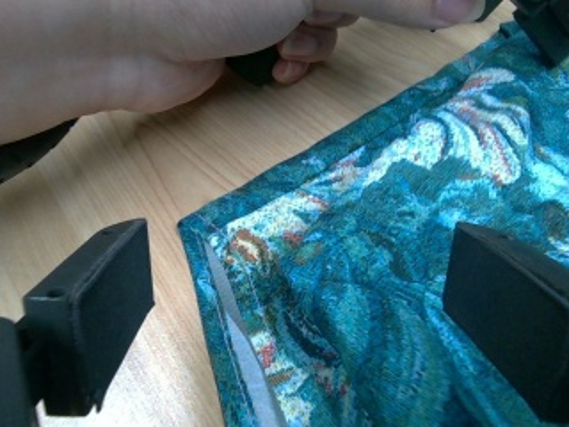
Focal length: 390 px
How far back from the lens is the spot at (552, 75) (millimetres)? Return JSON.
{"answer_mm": 161}

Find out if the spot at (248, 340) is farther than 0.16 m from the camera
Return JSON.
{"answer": false}

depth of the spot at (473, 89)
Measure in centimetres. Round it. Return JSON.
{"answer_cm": 16}

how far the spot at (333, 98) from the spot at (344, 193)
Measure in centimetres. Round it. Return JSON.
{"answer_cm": 7}

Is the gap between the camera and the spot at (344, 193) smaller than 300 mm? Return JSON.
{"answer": true}

